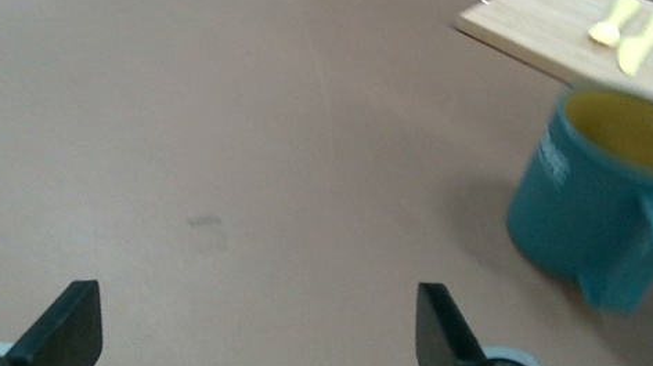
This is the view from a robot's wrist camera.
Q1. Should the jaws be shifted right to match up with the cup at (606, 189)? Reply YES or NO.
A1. YES

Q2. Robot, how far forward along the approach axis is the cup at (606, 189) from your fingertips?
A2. About 114 mm along the axis.

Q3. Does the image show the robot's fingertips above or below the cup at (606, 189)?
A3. In the image, the robot's fingertips are below the cup at (606, 189).

